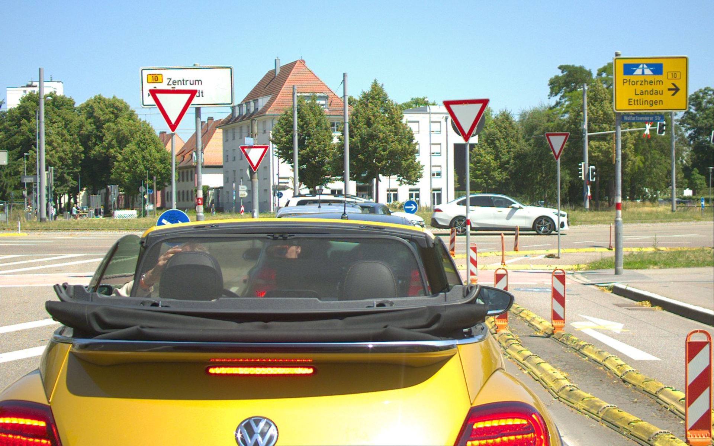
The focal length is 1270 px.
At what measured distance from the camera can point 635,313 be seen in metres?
17.8

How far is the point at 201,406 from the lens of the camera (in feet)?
11.1

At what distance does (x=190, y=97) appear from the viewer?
21.3m

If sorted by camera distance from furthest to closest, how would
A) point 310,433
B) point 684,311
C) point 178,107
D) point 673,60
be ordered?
point 673,60 → point 178,107 → point 684,311 → point 310,433

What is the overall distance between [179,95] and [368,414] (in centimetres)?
1835

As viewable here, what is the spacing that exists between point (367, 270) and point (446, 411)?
123cm

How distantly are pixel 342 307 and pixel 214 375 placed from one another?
1.35m

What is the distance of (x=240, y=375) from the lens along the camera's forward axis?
3338 mm

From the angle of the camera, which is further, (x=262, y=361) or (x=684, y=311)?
(x=684, y=311)

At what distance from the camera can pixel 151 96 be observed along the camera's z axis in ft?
82.0

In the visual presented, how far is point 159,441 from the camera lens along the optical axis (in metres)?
3.34

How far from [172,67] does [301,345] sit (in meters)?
22.2

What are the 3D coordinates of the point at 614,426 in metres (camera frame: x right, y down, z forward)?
(1.77, 1.40, 8.67)

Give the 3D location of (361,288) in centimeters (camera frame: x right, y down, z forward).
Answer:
(2, 25, 461)

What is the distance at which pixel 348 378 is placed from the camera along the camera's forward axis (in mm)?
3384

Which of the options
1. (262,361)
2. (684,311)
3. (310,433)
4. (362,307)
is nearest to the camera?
(310,433)

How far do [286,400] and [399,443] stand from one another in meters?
0.33

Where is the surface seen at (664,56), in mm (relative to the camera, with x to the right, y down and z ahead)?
(6263, -3254, 25750)

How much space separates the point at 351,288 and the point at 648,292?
16.3 meters

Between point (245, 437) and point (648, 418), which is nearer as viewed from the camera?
point (245, 437)

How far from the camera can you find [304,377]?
11.1 ft

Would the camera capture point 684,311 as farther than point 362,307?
Yes

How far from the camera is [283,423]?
11.0 ft
